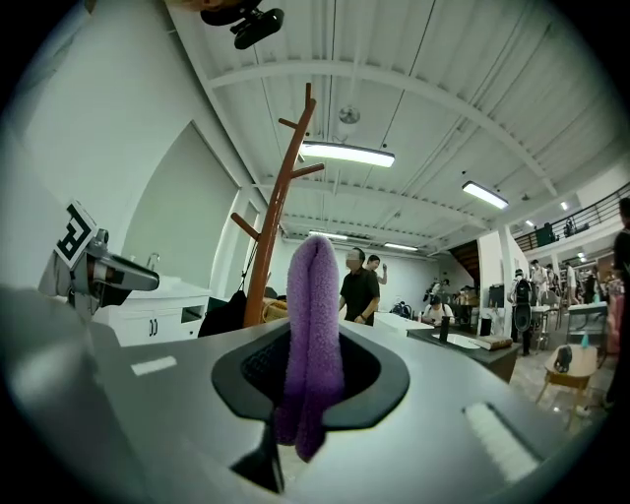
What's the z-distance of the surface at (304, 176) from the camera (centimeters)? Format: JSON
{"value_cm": 252.9}
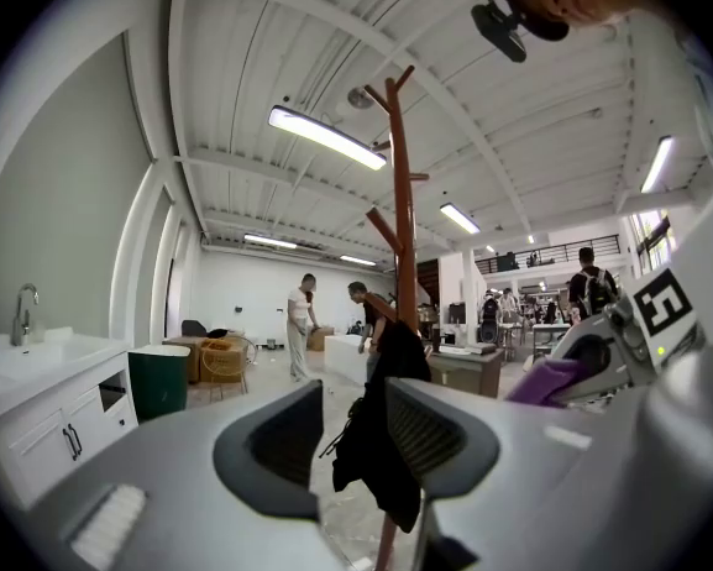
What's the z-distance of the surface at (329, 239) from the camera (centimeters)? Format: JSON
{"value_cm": 427.0}
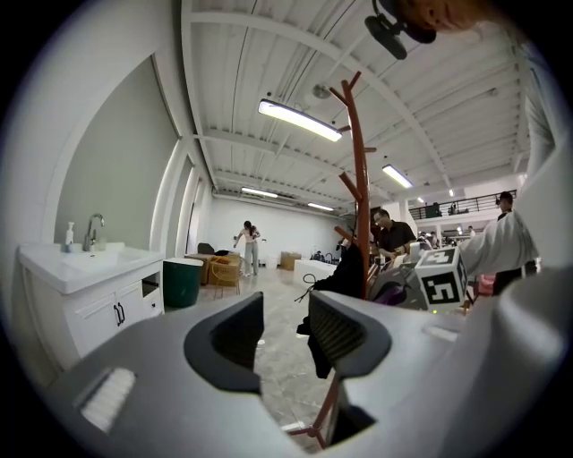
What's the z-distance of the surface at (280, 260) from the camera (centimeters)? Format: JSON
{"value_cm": 494.2}
